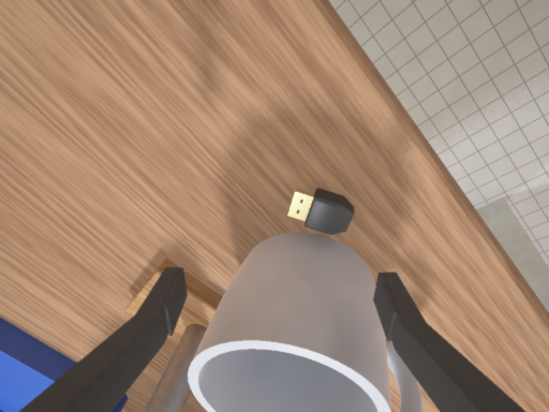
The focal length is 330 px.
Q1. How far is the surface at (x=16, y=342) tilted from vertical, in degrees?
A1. 0

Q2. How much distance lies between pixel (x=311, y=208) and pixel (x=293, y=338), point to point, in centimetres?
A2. 5.7

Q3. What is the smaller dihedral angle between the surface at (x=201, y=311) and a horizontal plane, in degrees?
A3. 0

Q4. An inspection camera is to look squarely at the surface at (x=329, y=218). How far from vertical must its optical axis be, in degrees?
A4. 0

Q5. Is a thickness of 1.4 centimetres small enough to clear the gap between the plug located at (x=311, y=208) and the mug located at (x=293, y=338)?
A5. No.

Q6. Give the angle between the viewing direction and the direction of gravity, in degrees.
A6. 36

